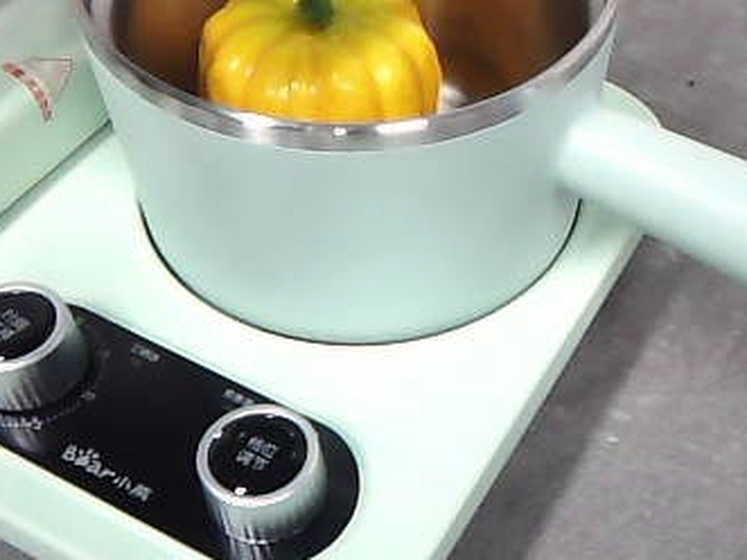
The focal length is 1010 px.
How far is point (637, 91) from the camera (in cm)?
48.2
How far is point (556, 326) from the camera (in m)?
0.327
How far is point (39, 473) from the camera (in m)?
0.288
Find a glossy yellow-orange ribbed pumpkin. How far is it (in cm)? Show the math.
Position in the image: (323, 57)
Endpoints: (199, 62), (433, 49)
Size in pixels = sqrt((433 - 199)^2 + (62 - 49)^2) = 234 px
Real size: about 7.7 cm
Depth = focal length * real size / size in pixels = 1010 * 7.7 / 234 = 33.2 cm
